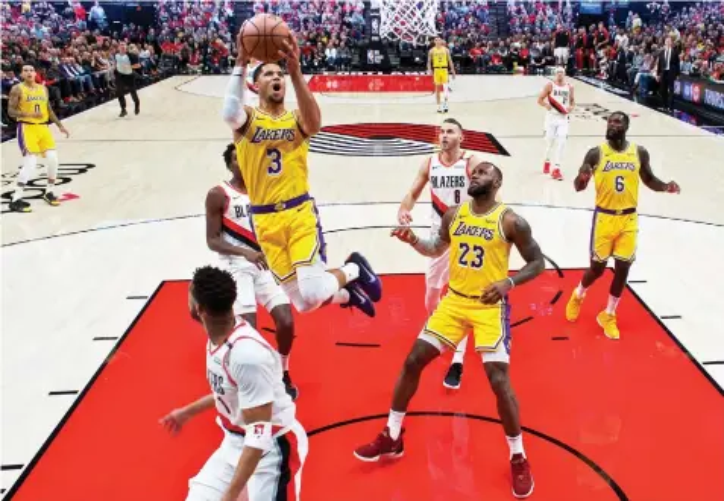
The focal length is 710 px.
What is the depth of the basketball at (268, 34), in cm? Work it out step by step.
Edge pixels: (239, 34), (290, 34)
Actual size ≈ 28.3 cm
Size in the image = 290 - 239 = 51 px
Distance from the camera = focal length · actual size / size in the image = 710 · 28.3 / 51 = 394.0 cm
